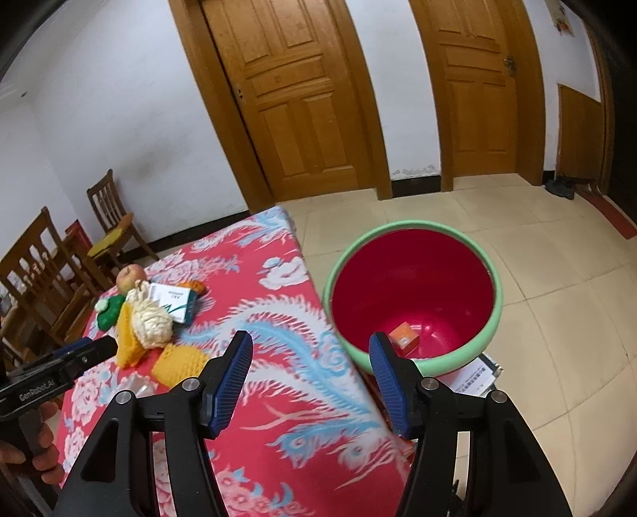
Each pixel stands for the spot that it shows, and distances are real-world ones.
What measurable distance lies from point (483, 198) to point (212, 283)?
5.315 feet

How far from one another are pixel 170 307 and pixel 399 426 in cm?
33.0

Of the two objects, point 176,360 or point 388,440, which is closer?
point 388,440

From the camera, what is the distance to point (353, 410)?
0.575ft

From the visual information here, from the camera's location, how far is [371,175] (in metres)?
1.622

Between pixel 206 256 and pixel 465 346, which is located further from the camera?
pixel 206 256

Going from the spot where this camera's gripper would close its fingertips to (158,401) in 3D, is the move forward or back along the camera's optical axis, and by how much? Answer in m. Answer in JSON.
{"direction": "back", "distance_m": 0.064}

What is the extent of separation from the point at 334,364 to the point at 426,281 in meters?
0.286

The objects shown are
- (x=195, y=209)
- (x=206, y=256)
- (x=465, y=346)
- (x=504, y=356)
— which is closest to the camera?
(x=465, y=346)

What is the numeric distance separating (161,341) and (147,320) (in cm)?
3.2

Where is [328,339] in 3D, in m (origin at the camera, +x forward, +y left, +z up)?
(0.236, -0.015, -0.066)

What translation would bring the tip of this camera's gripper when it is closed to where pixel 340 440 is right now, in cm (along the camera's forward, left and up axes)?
(3.0, -2.1, -9.4)

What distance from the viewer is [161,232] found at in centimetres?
182.2

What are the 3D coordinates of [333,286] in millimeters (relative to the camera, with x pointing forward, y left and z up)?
(350, -29, -20)

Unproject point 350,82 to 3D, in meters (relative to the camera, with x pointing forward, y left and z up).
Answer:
(1.189, -0.233, 1.191)

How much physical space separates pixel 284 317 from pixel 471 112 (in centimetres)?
187.3

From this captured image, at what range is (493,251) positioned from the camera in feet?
3.087

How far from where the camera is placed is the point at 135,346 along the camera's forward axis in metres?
0.258

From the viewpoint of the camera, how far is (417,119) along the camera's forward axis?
3.737 ft

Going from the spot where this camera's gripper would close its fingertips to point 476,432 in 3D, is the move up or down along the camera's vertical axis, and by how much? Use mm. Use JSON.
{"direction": "down", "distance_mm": 17}

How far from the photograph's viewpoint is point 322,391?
197 millimetres

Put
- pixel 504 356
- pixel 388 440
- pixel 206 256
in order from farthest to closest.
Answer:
pixel 504 356
pixel 206 256
pixel 388 440

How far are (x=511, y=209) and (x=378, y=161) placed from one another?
90.8 cm

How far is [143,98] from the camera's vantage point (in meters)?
1.050

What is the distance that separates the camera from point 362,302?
43.7 cm

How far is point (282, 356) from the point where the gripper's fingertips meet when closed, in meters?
0.122

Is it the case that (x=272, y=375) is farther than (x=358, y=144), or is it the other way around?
(x=358, y=144)
